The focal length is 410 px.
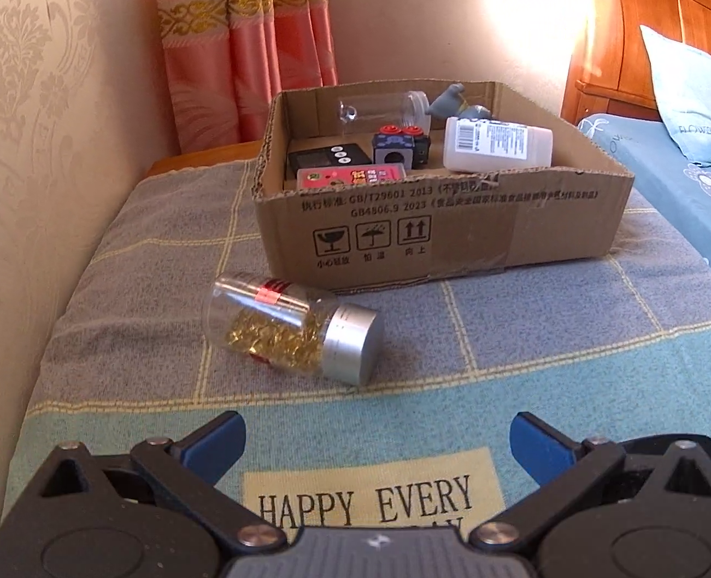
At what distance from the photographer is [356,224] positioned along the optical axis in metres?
0.226

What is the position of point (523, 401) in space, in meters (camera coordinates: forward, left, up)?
(0.197, -0.089, -0.059)

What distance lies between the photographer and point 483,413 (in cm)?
19.5

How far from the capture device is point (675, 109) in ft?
2.480

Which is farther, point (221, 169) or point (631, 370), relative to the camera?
point (221, 169)

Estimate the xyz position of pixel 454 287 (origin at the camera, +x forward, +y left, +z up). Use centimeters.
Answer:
(26.1, -6.5, 0.1)

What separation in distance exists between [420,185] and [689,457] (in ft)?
0.598

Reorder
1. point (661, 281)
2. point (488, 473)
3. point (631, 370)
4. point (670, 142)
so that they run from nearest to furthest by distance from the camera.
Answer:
1. point (488, 473)
2. point (631, 370)
3. point (661, 281)
4. point (670, 142)

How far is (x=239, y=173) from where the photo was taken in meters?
0.394

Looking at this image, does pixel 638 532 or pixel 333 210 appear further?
pixel 333 210

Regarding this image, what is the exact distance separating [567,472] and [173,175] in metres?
0.446

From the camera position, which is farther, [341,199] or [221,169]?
[221,169]

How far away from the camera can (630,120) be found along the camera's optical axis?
0.868 metres

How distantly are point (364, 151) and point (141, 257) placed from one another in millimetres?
236

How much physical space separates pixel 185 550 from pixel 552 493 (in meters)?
0.068

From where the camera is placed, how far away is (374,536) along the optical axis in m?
0.052

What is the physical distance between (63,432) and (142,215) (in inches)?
8.68

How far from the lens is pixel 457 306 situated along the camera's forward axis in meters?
0.250

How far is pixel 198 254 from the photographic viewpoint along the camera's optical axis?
0.991 feet

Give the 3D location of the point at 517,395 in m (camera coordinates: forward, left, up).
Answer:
(0.201, -0.087, -0.056)

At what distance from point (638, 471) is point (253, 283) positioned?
187mm

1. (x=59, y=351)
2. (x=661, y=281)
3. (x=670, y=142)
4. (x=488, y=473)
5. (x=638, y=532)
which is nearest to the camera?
(x=638, y=532)

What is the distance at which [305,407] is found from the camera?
205mm
